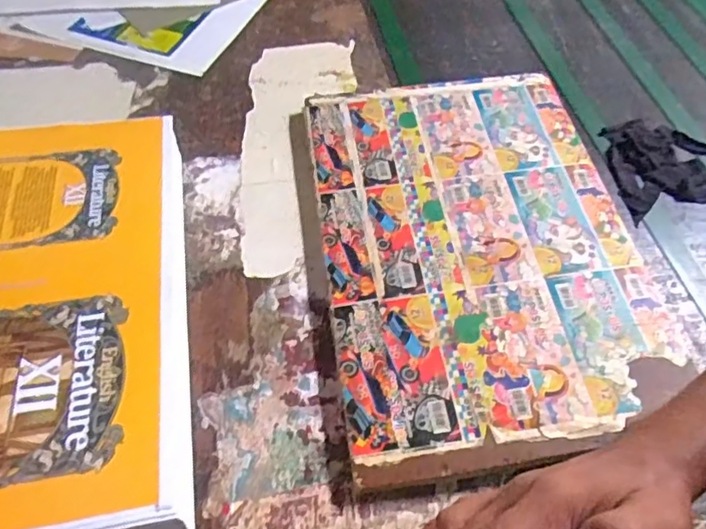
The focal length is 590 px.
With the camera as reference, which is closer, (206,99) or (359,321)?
(359,321)

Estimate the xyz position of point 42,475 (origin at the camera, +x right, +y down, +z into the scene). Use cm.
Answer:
(-23.5, 16.0, 46.3)

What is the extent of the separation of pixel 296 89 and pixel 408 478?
0.56 m

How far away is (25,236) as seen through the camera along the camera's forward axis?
59.6 centimetres

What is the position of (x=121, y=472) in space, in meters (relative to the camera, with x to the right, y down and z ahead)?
(-0.176, 0.159, 0.462)

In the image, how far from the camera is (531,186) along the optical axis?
0.68 meters

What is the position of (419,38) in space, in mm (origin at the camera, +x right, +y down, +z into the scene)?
(119, -402, 1050)

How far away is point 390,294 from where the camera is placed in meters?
0.60

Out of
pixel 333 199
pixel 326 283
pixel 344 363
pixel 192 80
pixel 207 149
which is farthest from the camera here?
pixel 192 80

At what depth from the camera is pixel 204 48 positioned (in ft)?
2.90

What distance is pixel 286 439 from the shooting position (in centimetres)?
54.0

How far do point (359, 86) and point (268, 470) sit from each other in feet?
1.76

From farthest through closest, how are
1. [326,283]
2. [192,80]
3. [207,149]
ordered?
[192,80] → [207,149] → [326,283]

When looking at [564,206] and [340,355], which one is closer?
[340,355]

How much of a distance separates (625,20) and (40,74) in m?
1.03

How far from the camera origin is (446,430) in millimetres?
520

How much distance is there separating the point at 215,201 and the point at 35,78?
1.142 feet

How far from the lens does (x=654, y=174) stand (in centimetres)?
85.9

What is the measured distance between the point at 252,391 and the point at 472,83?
0.49 metres

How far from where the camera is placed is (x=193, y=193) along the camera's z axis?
718mm

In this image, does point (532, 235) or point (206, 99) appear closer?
point (532, 235)

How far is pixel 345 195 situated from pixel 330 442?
0.921 ft

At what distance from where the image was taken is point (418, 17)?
1092 mm
